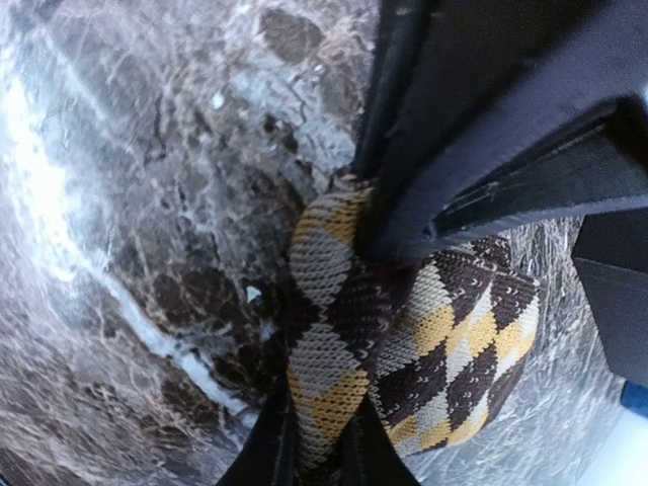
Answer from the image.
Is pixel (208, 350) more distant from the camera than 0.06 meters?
yes
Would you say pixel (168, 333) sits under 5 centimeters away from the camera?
no
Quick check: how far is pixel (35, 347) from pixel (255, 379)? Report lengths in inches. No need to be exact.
~2 inches
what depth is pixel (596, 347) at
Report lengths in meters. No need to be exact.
~0.22 meters
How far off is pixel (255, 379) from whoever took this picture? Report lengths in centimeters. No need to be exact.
~9 centimeters
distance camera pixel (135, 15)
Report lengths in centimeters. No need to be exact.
~6 centimeters
